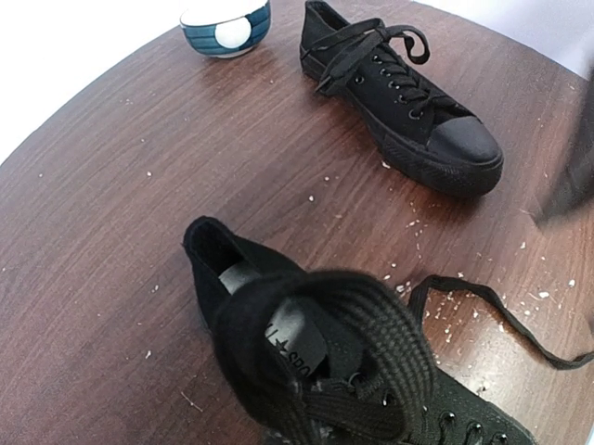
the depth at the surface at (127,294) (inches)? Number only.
8.0
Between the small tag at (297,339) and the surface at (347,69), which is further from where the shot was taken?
surface at (347,69)
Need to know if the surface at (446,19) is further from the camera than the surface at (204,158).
yes
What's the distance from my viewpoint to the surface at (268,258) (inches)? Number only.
6.3
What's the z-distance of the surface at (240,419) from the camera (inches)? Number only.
6.3
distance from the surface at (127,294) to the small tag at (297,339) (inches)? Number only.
5.4
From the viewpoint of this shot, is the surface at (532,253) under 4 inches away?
no
